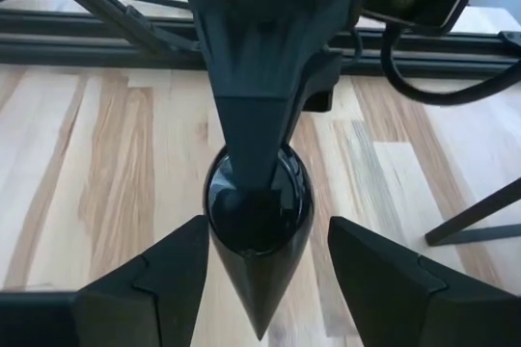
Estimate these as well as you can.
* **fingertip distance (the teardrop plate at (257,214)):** 0.9 centimeters.
